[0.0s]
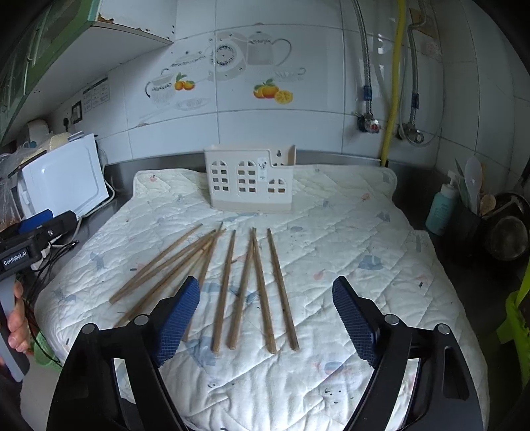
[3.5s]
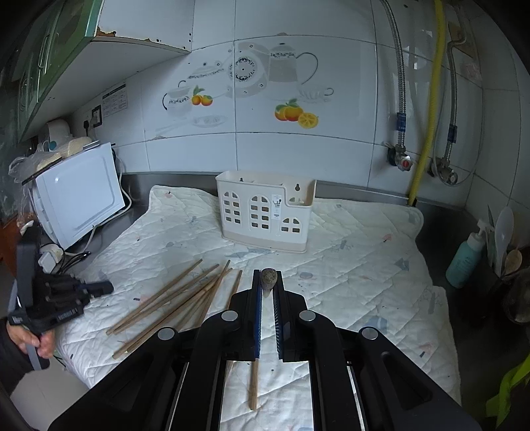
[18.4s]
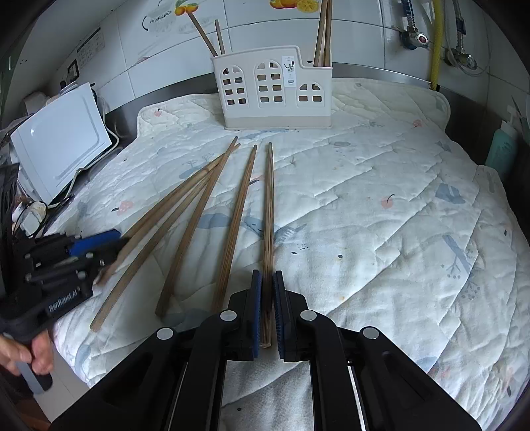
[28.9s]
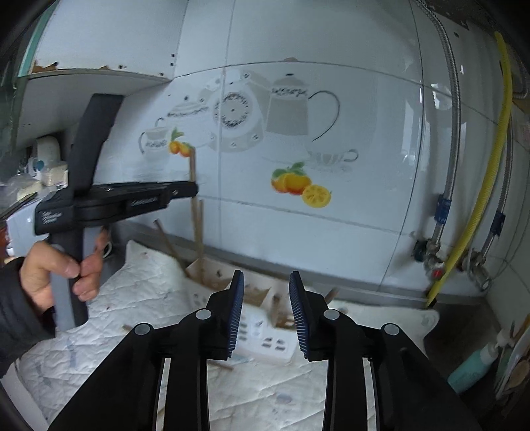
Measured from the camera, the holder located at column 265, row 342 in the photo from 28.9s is 27.6 centimetres away.
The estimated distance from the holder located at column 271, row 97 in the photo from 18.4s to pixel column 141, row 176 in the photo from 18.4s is 23.8 centimetres.
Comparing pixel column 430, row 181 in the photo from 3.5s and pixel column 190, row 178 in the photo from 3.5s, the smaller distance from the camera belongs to pixel column 430, row 181 in the photo from 3.5s.
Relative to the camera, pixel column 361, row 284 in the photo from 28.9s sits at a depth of 34.0 centimetres.
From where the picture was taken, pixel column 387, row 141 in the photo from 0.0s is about 43.6 centimetres away.
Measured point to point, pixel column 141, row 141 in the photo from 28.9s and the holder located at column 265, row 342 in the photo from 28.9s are 48.8 centimetres apart.
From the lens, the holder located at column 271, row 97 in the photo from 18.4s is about 27.7 centimetres away.
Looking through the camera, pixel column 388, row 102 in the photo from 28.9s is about 21.9 centimetres away.
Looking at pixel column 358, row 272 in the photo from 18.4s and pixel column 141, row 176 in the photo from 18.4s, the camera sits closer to pixel column 358, row 272 in the photo from 18.4s.
